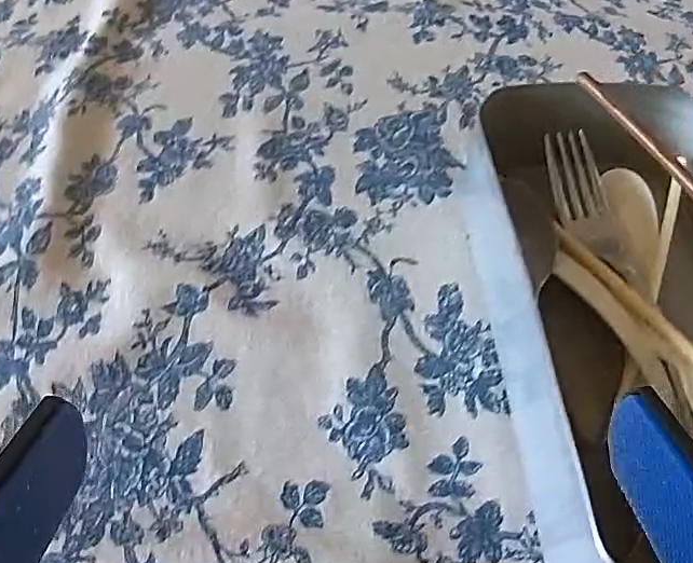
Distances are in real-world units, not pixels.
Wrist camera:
For the log: distance between the spot at (x=76, y=142) and the spot at (x=108, y=283)? Round it.
Somewhere around 4in.
please estimate depth for the spot at (x=199, y=291)
Round it.
It's roughly 11in from the lens.
I'm wondering how far the spot at (x=667, y=184) is from the spot at (x=199, y=291). Round it.
I get 9in.
Which is the far one, the spot at (x=578, y=396) or the spot at (x=667, y=184)?
The spot at (x=667, y=184) is the farther one.
For this image, determine the depth of the spot at (x=76, y=142). Round it.
I'd estimate 12in.
Estimate the distance from the camera to the spot at (x=266, y=231). Round it.
Approximately 11in.
What's the distance from my viewpoint to the spot at (x=53, y=333)? Round it.
Roughly 10in.
